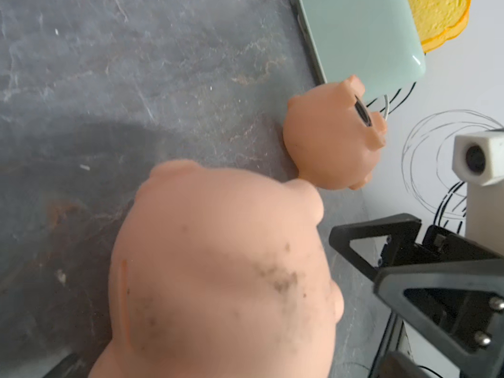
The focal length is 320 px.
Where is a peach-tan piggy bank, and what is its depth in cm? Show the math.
Position in the image: (332, 131)
Opposite edges: (314, 88), (360, 187)
Size in pixels = √((360 − 314)² + (187 − 88)²) = 109 px
Actual size ≈ 11.5 cm
Depth = focal length × actual size / size in pixels = 320 × 11.5 / 109 = 33.8 cm
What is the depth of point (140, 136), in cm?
20.5
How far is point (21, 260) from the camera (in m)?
0.135
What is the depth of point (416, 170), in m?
0.665
